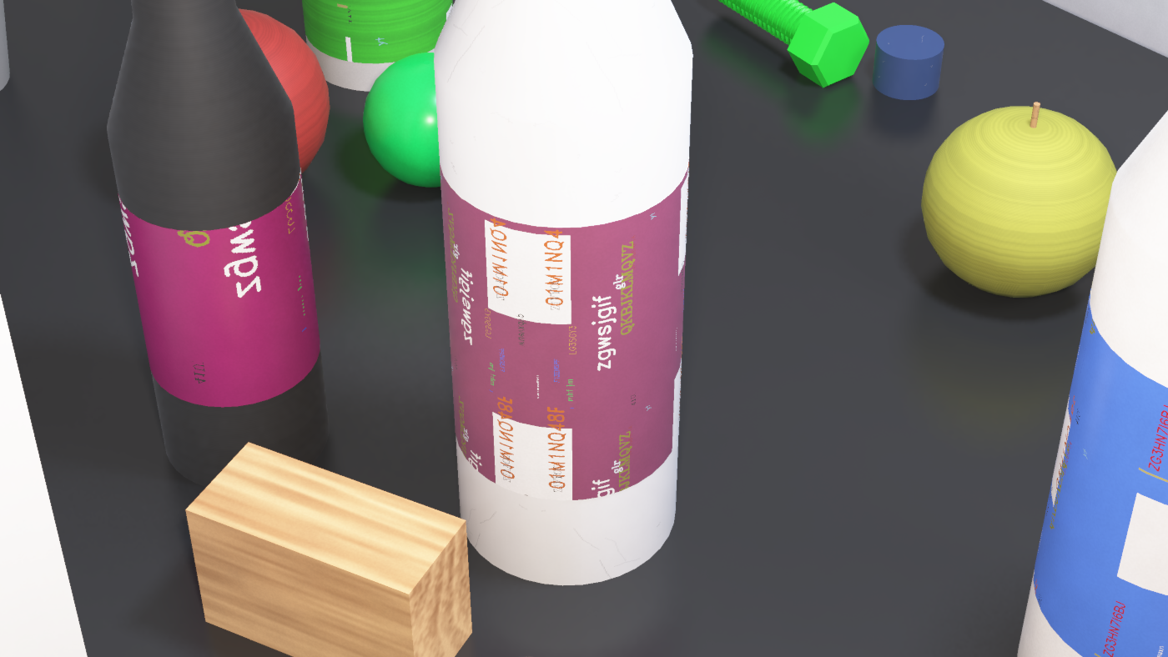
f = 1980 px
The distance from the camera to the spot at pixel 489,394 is 62.8 cm.
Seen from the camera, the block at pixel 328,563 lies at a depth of 60.7 cm.
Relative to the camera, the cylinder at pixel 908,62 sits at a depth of 89.2 cm.
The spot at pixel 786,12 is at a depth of 92.1 cm.
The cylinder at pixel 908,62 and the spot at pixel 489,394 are 34.7 cm apart.
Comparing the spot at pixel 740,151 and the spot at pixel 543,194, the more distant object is the spot at pixel 740,151.
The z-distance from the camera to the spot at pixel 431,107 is 81.2 cm.
